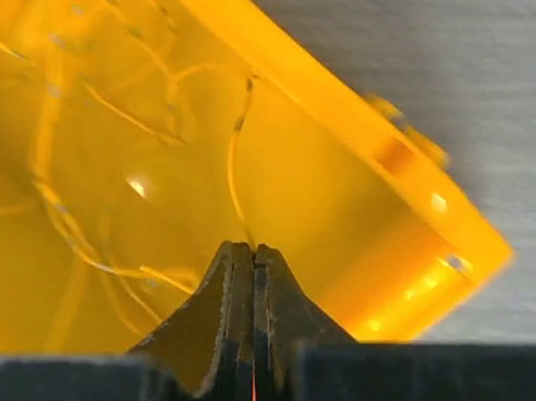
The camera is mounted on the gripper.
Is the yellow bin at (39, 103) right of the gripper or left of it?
left

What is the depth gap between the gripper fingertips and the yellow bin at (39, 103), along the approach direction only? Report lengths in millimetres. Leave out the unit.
76

